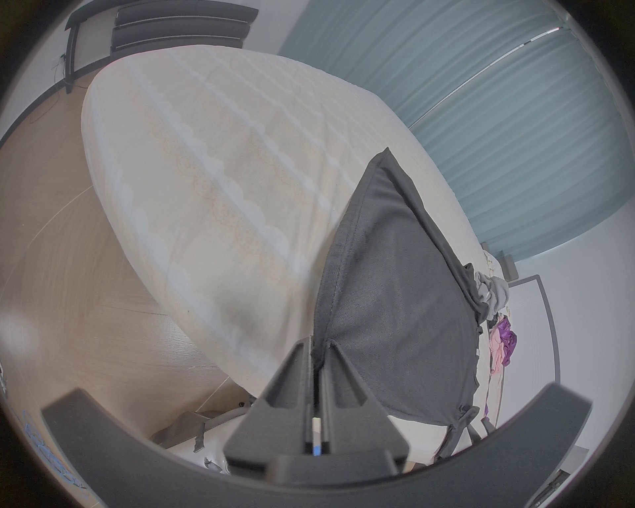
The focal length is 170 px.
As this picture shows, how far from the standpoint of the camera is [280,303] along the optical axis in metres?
0.126

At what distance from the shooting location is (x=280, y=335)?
0.387 feet

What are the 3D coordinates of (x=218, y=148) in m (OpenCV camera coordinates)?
(-0.094, -0.101, 0.134)

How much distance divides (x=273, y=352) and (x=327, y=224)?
0.127 meters

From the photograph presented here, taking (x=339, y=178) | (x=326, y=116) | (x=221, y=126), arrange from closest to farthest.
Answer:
(x=221, y=126)
(x=339, y=178)
(x=326, y=116)

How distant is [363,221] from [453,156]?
1587 millimetres

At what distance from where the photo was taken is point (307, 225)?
0.162 m

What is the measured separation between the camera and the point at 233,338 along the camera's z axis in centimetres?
10.4

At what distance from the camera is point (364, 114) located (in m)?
0.432

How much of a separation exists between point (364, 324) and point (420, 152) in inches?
38.68

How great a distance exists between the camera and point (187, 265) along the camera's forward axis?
10.0 cm

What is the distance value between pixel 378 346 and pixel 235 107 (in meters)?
0.318

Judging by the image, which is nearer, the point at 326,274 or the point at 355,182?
the point at 326,274

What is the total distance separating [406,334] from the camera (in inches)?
7.08

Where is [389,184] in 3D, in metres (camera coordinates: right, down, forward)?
(0.132, -0.127, 0.286)

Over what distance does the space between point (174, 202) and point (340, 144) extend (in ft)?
0.845

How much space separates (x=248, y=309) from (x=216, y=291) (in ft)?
0.083

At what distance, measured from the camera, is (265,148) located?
165 millimetres

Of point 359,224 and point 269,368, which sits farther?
point 359,224

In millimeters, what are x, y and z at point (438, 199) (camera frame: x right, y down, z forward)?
(442, -196, 529)

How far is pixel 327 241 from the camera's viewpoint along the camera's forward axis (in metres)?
0.168

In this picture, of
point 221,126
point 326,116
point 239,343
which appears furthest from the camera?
point 326,116

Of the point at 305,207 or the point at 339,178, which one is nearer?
the point at 305,207
